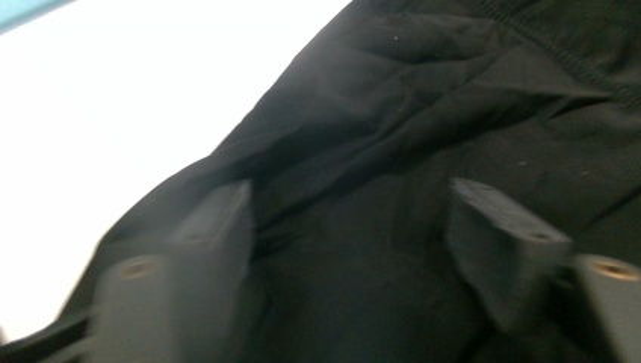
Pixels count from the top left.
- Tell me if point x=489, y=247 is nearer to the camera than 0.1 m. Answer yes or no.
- Yes
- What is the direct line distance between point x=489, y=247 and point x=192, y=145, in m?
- 0.097 m
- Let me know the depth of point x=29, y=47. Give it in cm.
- 16.0 cm
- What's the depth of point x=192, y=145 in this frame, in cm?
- 11.6 cm
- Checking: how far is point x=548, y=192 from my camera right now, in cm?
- 9.6 cm
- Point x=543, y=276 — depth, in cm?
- 6.5 cm
